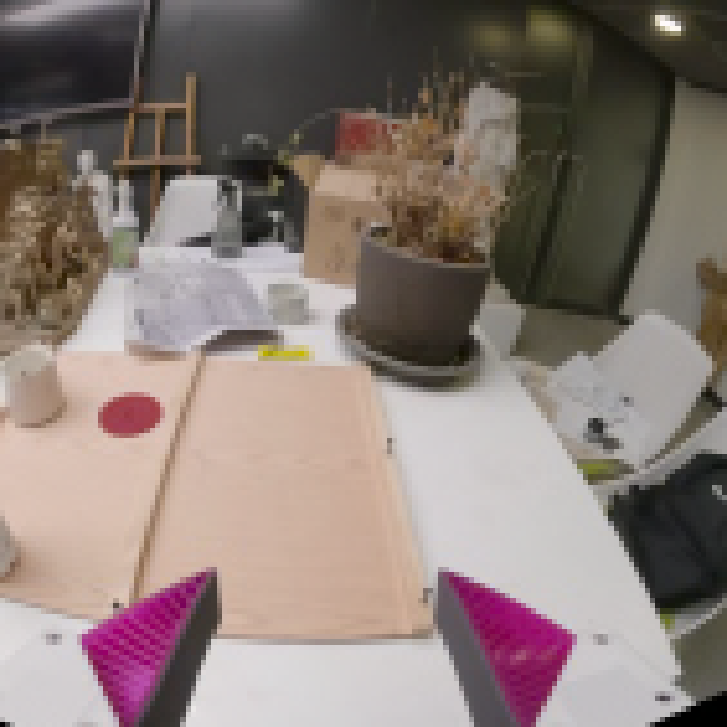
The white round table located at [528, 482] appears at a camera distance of fifty-eight centimetres.
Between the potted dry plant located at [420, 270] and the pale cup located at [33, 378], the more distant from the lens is the potted dry plant.
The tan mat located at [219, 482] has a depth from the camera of forty-eight centimetres.
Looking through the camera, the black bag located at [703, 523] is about seventy-one centimetres away.
